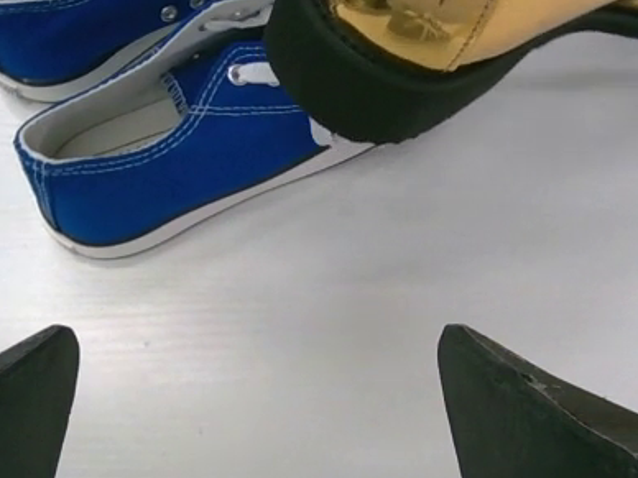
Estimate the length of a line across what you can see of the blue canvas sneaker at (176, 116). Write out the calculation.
Physical span ≈ 8.2 cm
Edge pixels: (148, 52), (219, 211)
Apparent span = √((219 - 148)² + (211 - 52)²) = 174 px
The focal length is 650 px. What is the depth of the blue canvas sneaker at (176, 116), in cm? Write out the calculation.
Distance = focal length × physical span / apparent span = 650 × 8.2 / 174 = 30.6 cm
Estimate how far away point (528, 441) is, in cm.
10.0
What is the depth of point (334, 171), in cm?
34.6
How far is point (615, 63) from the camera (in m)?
0.383
